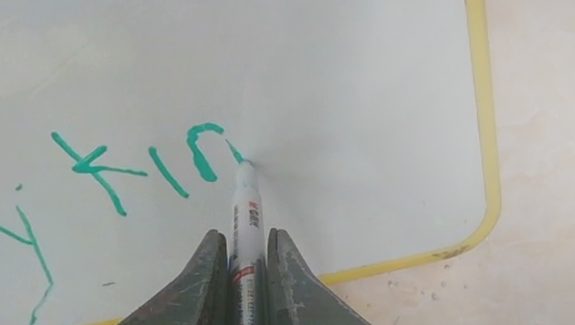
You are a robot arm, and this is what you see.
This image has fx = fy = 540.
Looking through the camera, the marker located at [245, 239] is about 13.9 cm away.
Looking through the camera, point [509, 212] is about 26.7 cm away.
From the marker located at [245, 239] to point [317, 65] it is 8.3 cm.
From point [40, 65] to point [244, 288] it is 12.3 cm.
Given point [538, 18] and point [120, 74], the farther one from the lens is point [538, 18].
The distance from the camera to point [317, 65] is 19.7 cm.
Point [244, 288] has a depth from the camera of 11.8 cm.
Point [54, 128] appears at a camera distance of 20.3 cm.
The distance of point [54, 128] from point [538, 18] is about 25.4 cm.
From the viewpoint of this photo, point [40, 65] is 18.9 cm away.
